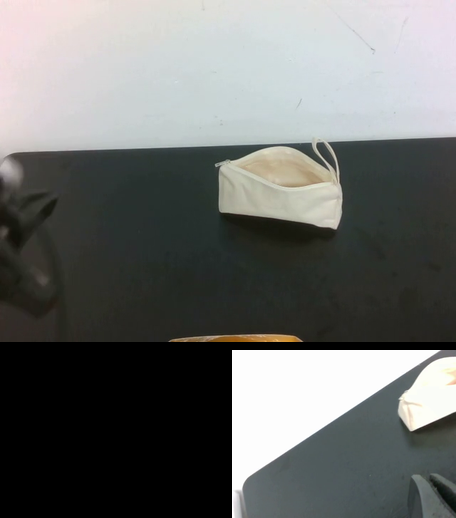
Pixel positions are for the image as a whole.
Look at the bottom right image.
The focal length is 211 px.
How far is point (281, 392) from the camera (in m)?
0.54
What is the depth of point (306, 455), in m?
0.57
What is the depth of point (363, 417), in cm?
58.4
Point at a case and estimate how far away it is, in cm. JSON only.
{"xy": [429, 402], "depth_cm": 44.0}
